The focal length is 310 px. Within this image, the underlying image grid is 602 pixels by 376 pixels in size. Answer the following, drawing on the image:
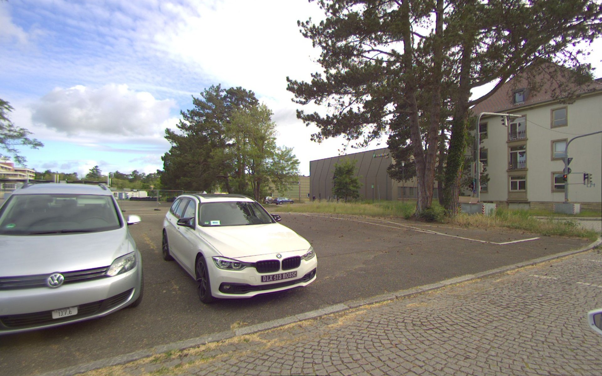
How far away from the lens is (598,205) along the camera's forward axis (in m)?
31.5

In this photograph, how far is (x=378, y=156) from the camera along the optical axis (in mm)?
57680

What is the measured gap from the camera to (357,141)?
881 inches

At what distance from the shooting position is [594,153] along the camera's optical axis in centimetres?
3180

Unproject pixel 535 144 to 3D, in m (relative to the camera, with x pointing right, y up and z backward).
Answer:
(27.27, 5.10, -36.18)

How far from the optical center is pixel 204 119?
153 ft

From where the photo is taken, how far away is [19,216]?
15.3ft

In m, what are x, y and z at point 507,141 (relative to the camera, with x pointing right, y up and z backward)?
(25.68, 5.89, -38.76)

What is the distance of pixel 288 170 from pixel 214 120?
53.9 feet

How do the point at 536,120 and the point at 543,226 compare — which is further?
the point at 536,120

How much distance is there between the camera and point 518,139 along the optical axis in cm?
3774

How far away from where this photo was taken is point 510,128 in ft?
132

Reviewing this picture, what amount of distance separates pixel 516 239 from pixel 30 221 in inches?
495

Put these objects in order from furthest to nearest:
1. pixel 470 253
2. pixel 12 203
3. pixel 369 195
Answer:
pixel 369 195 > pixel 470 253 > pixel 12 203

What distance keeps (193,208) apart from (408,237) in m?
7.22

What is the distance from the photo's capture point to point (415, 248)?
834cm

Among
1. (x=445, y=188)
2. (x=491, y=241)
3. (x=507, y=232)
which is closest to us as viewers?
(x=491, y=241)

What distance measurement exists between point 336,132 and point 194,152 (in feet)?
115

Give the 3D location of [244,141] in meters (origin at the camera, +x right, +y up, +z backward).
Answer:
(-8.54, 6.87, -45.06)

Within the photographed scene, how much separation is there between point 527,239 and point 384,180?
1856 inches

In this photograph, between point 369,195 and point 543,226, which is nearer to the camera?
point 543,226

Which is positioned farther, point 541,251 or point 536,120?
point 536,120

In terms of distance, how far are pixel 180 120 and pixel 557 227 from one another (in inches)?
1856
